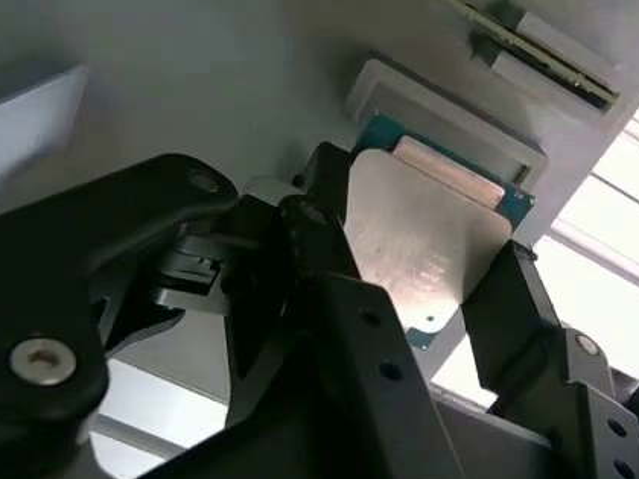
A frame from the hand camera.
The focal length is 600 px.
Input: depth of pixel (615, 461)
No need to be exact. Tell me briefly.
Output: It's 8 centimeters away.
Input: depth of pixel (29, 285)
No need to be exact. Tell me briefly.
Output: It's 7 centimeters away.
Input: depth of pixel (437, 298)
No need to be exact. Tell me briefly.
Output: It's 15 centimeters away.
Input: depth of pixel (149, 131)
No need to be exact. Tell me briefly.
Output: It's 18 centimeters away.
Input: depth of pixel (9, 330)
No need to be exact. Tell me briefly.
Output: It's 7 centimeters away.
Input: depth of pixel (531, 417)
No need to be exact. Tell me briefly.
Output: It's 10 centimeters away.
